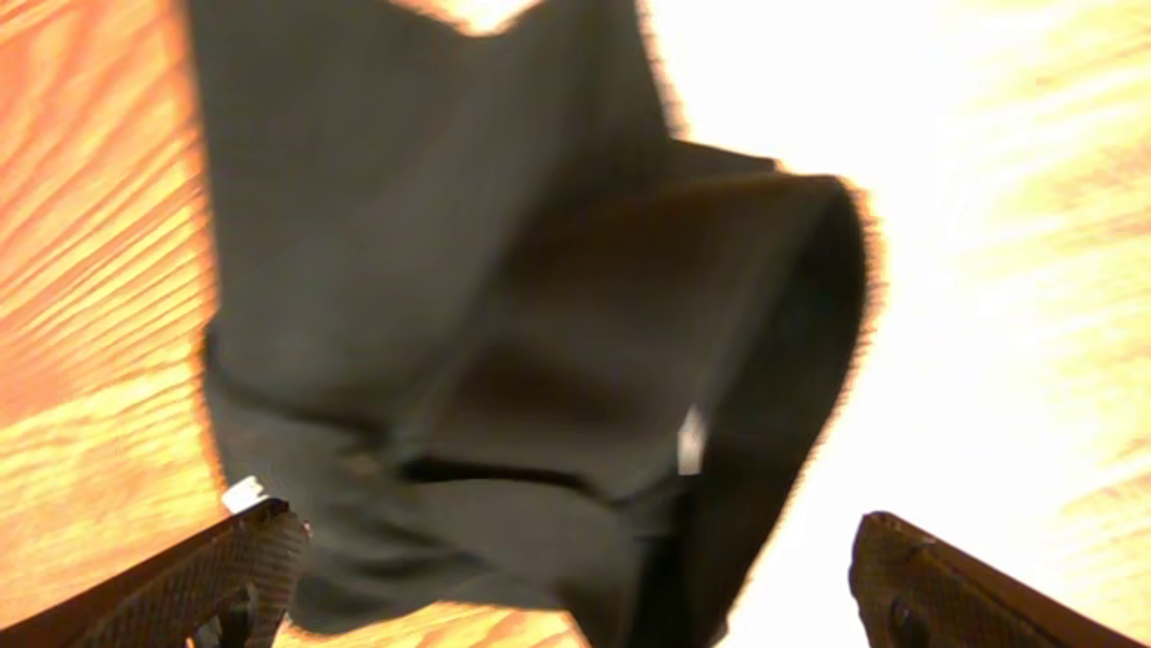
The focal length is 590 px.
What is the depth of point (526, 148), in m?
0.20
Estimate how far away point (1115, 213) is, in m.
0.19
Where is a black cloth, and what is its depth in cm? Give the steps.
Location: (526, 276)
Opposite edges: (211, 323), (858, 323)
Size in the image = 858 - 211 = 647 px
Actual size ≈ 24.5 cm
Depth = focal length × actual size / size in the image = 590 × 24.5 / 647 = 22.3 cm
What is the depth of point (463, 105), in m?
0.20
